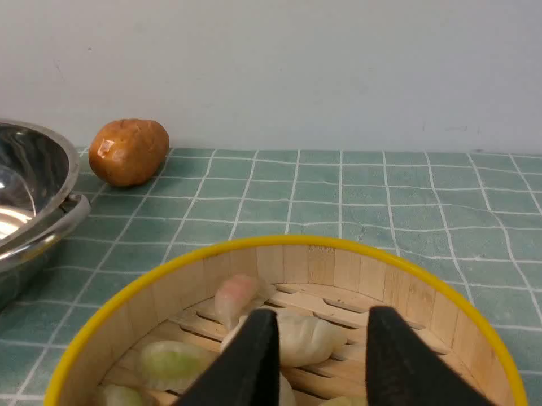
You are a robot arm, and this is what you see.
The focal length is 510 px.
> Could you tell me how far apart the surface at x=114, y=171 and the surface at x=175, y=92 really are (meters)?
Around 0.118 m.
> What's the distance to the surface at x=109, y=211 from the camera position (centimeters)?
Roughly 48.1 cm.
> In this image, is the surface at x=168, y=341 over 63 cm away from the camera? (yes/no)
No
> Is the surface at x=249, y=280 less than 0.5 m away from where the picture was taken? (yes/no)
Yes
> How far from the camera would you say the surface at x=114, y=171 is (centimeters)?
Somewhere near 48.6 cm.
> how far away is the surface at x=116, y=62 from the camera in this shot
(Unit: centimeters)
That's 54.4 cm.
